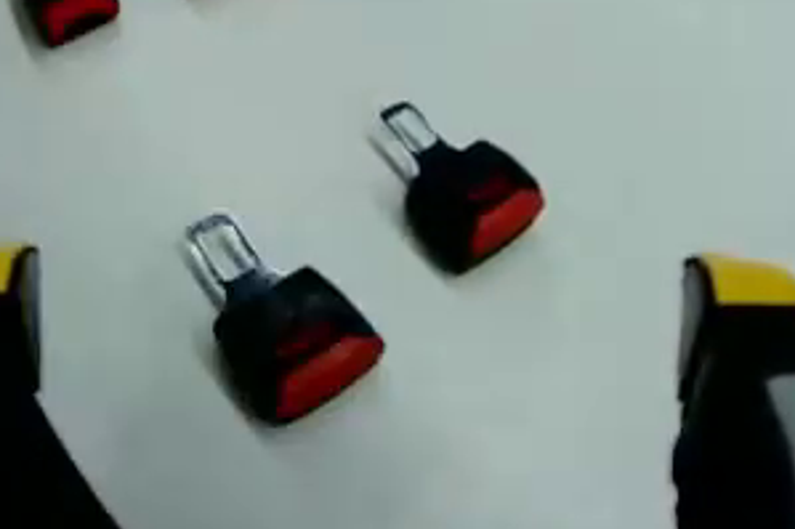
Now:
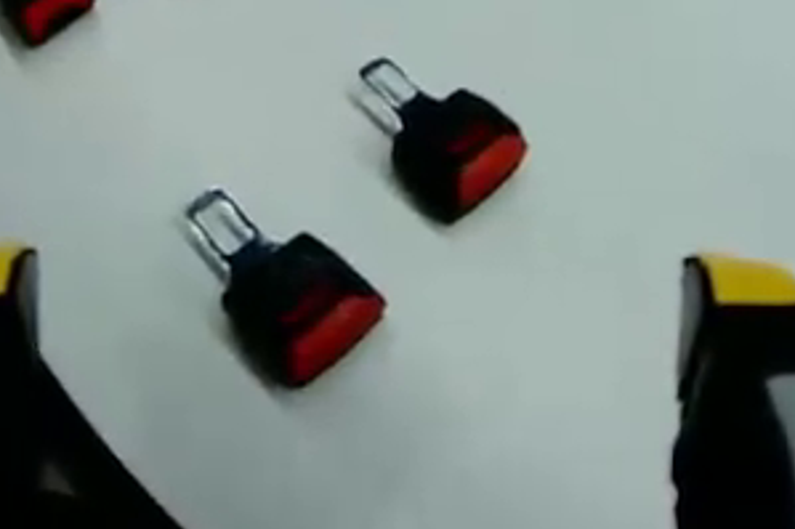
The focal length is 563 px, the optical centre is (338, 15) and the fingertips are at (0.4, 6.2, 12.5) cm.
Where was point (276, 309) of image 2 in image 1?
[270, 343]
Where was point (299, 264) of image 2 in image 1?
[299, 298]
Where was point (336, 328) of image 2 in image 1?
[331, 367]
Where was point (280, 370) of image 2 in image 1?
[266, 406]
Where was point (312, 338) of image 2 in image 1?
[304, 376]
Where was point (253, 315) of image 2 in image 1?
[246, 346]
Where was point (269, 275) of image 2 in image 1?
[267, 306]
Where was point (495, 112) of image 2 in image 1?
[515, 166]
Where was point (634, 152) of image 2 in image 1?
[648, 216]
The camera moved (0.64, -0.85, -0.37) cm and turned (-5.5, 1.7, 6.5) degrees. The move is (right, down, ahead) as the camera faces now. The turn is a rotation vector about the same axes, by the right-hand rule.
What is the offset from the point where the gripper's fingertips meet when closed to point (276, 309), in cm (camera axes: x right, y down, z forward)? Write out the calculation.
Match in image 1: (270, 343)
Lens distortion: too large to triangulate
Estimated depth ≈ 18.0 cm
Right of the camera ≈ -2.2 cm
Down from the camera ≈ 10.5 cm
From the fingertips = (right, down, depth) - fingertips = (-2.2, 10.5, 18.0) - (0.4, 6.2, 12.5) = (-2.6, 4.3, 5.5) cm
Between the fingers? no
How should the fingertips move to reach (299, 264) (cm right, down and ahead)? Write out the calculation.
Match in image 1: (299, 298)
Lens distortion: too large to triangulate
Estimated depth ≈ 19.3 cm
Right of the camera ≈ -1.5 cm
Down from the camera ≈ 9.2 cm
From the fingertips = (right, down, depth) - fingertips = (-1.5, 9.2, 19.3) - (0.4, 6.2, 12.5) = (-1.9, 3.0, 6.8) cm
Between the fingers? no
